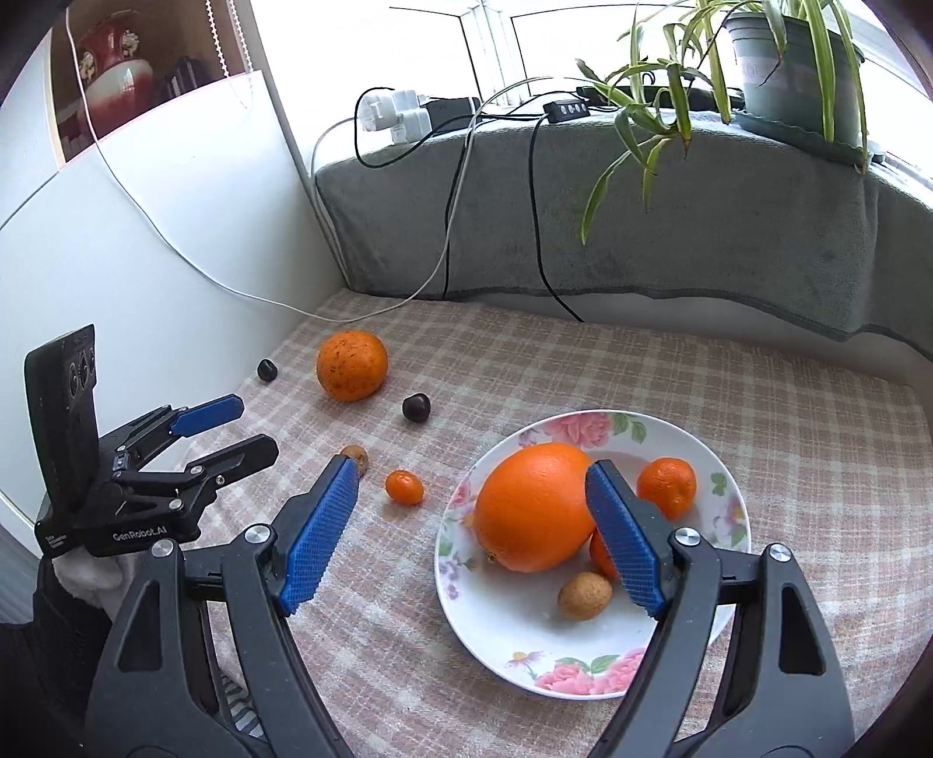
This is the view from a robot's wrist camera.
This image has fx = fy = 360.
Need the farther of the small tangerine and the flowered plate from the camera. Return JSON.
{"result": "small tangerine"}
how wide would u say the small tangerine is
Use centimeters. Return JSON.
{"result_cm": 3.0}
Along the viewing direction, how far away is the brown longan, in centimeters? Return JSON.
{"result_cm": 14.6}
